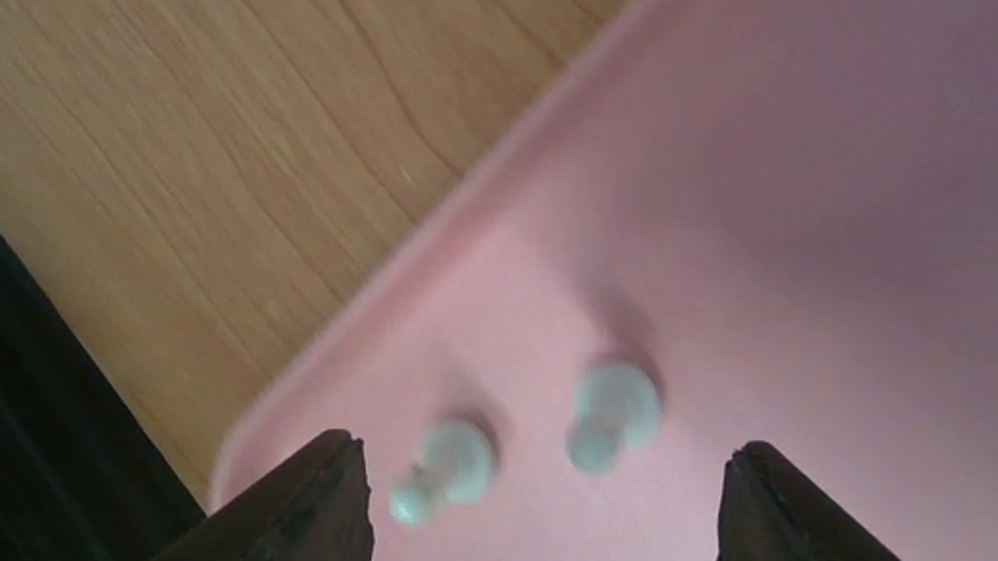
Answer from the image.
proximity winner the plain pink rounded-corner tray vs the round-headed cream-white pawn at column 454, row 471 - the plain pink rounded-corner tray
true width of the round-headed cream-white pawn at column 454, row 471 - 1.4cm
